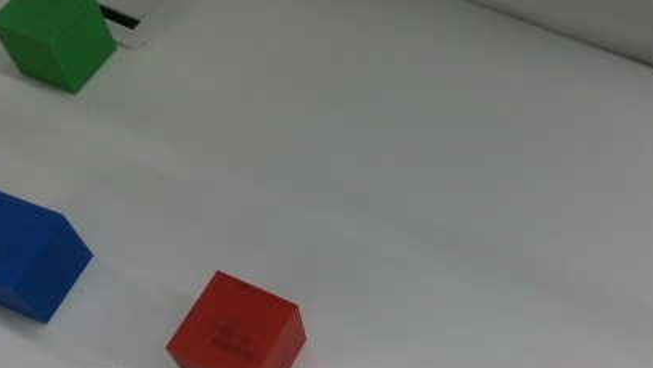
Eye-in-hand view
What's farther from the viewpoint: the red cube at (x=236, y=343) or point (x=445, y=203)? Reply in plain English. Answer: Point (x=445, y=203), I'd say.
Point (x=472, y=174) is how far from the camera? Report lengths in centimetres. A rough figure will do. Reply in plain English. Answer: That's 50 cm.
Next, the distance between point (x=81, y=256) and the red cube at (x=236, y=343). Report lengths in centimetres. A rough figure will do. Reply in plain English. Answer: It comes to 14 cm.
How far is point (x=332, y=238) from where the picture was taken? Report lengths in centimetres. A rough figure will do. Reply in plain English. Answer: Depth: 47 cm.
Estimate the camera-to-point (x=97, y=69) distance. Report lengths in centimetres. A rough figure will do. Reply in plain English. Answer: Its depth is about 56 cm.
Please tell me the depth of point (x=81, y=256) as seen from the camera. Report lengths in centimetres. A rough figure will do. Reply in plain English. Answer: Point (x=81, y=256) sits about 47 cm away.
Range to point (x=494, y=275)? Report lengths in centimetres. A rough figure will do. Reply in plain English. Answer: It's 45 cm away.
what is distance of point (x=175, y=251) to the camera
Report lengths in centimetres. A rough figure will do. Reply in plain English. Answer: The depth is 47 cm.
